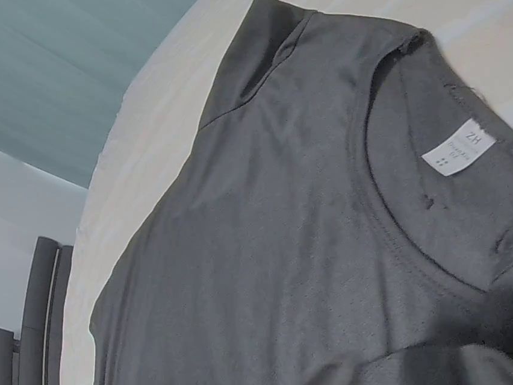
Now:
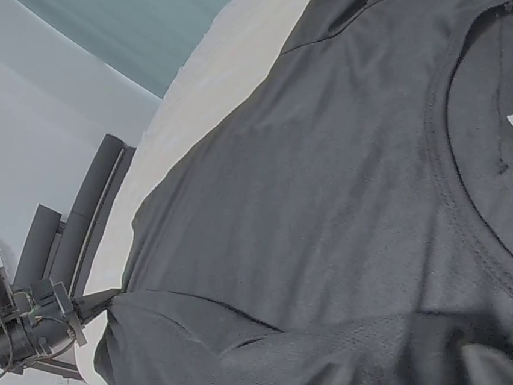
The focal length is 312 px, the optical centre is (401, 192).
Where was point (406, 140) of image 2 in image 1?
[337, 196]
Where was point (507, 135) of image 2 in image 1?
[426, 172]
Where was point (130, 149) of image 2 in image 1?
[67, 248]
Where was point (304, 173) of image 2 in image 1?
[251, 245]
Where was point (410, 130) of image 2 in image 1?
[339, 185]
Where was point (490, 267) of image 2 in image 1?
[440, 294]
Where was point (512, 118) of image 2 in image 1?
[427, 156]
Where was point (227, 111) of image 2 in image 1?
[158, 194]
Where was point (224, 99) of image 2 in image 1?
[153, 182]
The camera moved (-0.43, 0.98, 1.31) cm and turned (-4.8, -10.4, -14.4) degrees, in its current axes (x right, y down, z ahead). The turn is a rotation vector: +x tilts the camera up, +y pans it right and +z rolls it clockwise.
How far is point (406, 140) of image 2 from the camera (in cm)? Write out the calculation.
Match in image 1: (337, 196)
Lens distortion: small
Corrected for the turn = (337, 196) rotated by (4.8, 10.4, 14.4) degrees = (398, 161)
Parallax in y = 161 − 140 = 21 px
Pixels from centre = 161 − 192 = -31 px
Depth = (focal length × move down − pixels from centre × move ahead) / parallax = (312 × 0.98 − (-31) × 1.31) / 21 = (305.76 − (-40.61)) / 21 = 346.37 / 21 = 16.5 cm
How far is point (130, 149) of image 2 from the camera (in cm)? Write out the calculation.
Match in image 1: (67, 248)
Lens distortion: too large to triangulate
Estimated depth ≈ 182.4 cm
